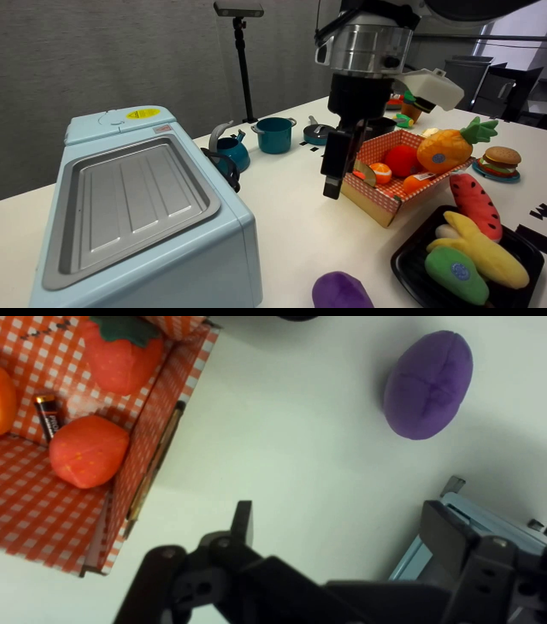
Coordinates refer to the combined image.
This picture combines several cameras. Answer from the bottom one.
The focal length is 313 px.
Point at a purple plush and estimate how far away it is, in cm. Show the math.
Position in the image: (429, 386)
Edges: (393, 366), (462, 401)
Apparent span = √((462 - 393)² + (401 - 366)²) = 77 px
Physical span ≈ 5.8 cm
Depth = focal length × physical span / apparent span = 313 × 5.8 / 77 = 23.6 cm
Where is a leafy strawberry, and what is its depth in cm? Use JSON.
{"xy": [121, 371], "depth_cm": 20.4}
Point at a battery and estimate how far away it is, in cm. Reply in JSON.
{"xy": [48, 418], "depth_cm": 24.0}
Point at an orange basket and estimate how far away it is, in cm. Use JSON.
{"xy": [38, 508], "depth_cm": 21.7}
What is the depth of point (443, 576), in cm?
31.2
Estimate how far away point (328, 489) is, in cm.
31.4
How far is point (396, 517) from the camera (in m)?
0.339
